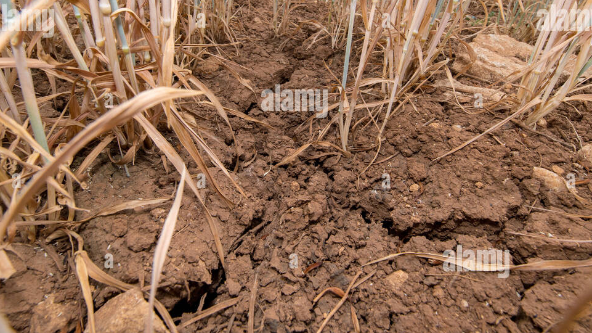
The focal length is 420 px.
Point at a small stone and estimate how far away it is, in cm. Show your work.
Location: (125, 322)
Opposite edges: (86, 326), (161, 320)
Apparent size = √((161 - 86)² + (326 - 320)²) = 75 px
True size ≈ 3.6 cm
Depth = focal length × true size / apparent size = 420 × 3.6 / 75 = 20.2 cm
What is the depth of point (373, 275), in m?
0.24
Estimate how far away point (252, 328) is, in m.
0.22
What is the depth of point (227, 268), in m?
0.25
